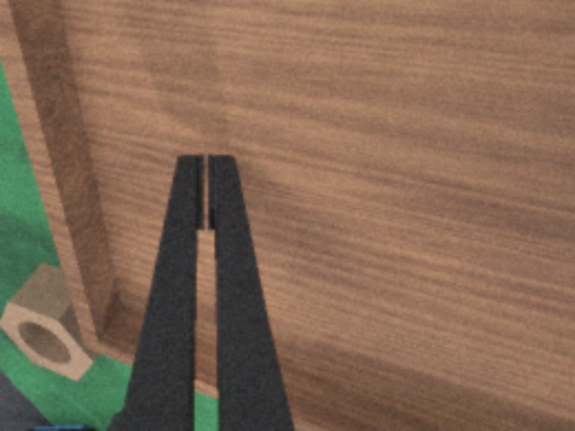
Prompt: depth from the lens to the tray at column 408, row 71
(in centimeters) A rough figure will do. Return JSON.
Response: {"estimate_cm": 9}

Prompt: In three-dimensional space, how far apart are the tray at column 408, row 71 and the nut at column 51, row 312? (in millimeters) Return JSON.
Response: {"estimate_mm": 143}

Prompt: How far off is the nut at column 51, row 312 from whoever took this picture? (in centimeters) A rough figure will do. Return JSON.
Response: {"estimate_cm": 16}

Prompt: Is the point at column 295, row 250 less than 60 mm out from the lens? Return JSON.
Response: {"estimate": false}

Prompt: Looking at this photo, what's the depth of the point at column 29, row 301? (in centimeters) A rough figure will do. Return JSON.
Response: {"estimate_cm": 17}

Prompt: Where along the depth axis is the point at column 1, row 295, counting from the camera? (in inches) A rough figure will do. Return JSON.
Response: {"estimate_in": 8}

